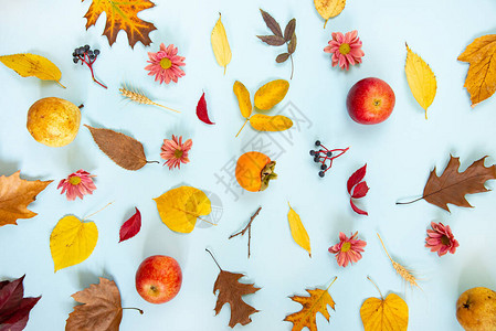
(1) Can you tell if the orange persimmon is more than 200 cm away from the camera?
Solution: nope
(2) So how far away from us is the brown oak leaf at <233, 296> in this picture in centimeters?
Solution: ~64.7 cm
(3) Checking: how far is the red apple at <158, 278> from my camera right now in centimeters?
Solution: ~61.8 cm
(4) What's the depth of the yellow pear at <53, 121> in this frame in centimeters?
Solution: ~62.3 cm
(5) Determine whether the spot at <234, 147> is located at a distance greater than 100 cm from the camera.
Solution: nope
(6) What depth does the camera see the brown twig with leaf at <281, 38> at in centimeters?
Solution: ~66.6 cm
(7) Is the separation between the spot at <360, 7> and the camera under 90 cm?
Solution: yep
(8) Estimate the camera's range to the spot at <318, 146>. Give it in centimeters.
Solution: ~65.9 cm
